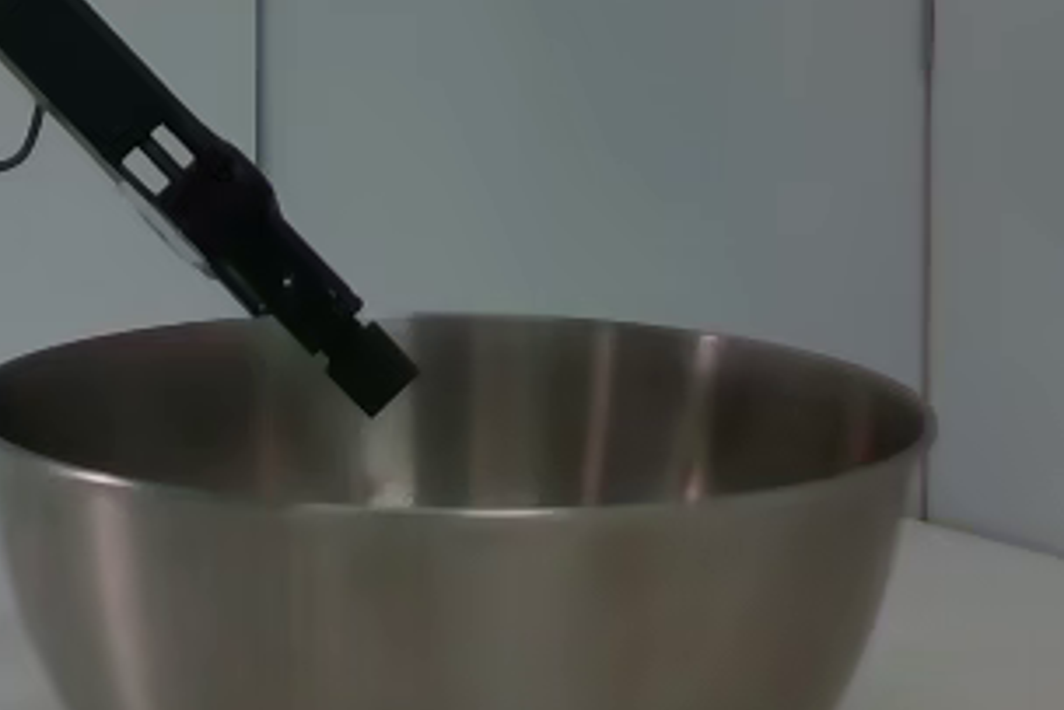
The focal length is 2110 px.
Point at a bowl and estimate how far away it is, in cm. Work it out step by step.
Position in the image: (523, 624)
Edge pixels: (15, 596), (880, 596)
Size in the image = 880 - 15 = 865 px
True size ≈ 18.7 cm
Depth = focal length * true size / size in the image = 2110 * 18.7 / 865 = 45.6 cm
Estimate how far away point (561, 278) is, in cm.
86.5
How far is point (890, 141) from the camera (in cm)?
72.3
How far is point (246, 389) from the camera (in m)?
0.594
